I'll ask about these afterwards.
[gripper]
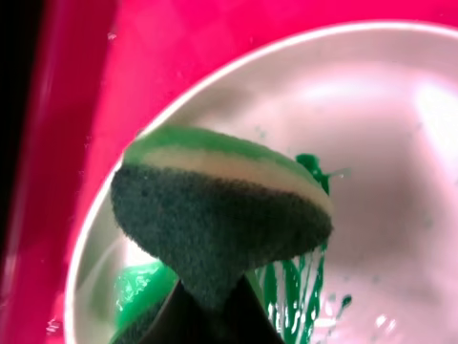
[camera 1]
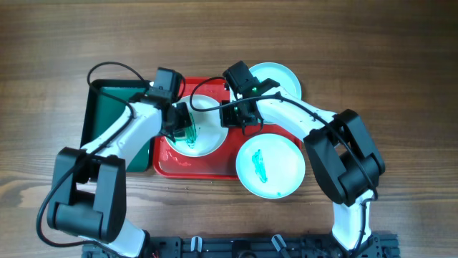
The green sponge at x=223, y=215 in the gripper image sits 67mm from the camera.
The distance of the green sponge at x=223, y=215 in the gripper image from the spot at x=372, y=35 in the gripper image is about 83mm.
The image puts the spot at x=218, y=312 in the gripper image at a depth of 71mm.
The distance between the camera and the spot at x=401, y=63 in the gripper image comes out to 109mm.
